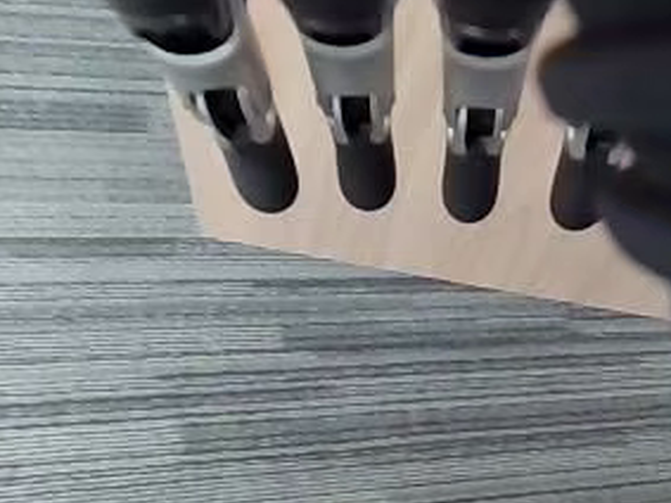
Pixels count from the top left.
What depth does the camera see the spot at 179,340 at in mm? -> 573
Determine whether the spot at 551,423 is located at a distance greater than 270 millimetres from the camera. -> yes
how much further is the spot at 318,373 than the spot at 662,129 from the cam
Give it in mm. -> 516
